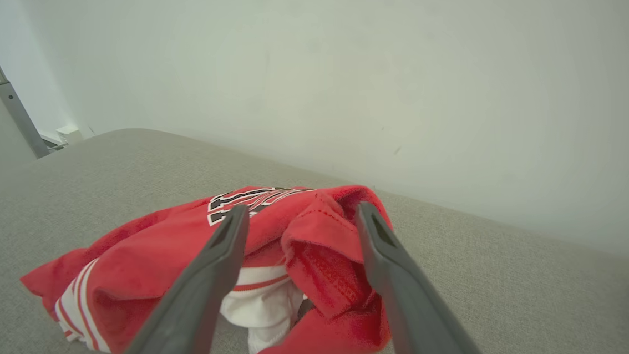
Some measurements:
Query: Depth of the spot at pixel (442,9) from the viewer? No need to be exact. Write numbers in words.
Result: Three hundred eighty-eight millimetres.
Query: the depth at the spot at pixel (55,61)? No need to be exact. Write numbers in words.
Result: Eight hundred twenty-eight millimetres.
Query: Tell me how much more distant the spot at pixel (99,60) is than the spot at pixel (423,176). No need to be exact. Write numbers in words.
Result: Two hundred forty-four millimetres.
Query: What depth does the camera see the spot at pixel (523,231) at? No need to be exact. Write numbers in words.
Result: Two hundred ninety-eight millimetres.
